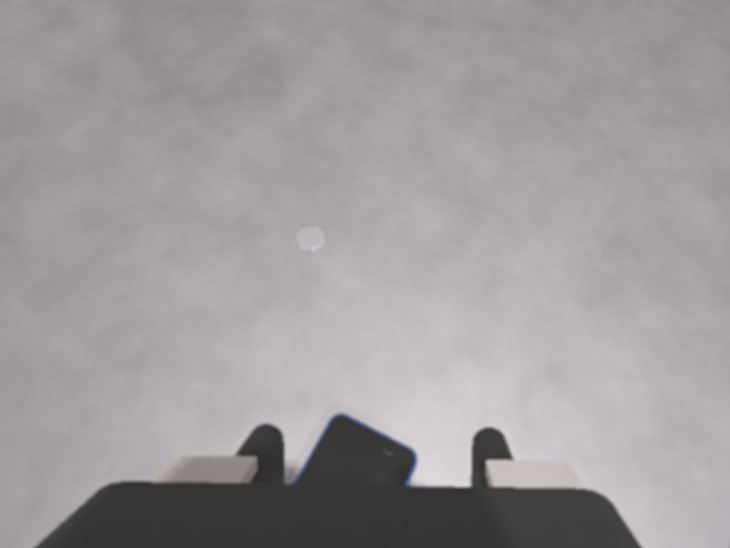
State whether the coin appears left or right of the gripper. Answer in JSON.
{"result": "left"}
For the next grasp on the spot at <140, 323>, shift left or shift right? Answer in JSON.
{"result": "left"}
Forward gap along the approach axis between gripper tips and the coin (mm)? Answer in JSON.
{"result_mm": 319}
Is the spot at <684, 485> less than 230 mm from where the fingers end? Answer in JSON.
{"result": false}
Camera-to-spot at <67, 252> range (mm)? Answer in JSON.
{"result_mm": 448}
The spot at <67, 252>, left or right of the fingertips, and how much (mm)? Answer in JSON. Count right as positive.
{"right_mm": -281}
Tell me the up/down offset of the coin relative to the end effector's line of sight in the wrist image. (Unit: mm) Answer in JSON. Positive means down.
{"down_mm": -46}
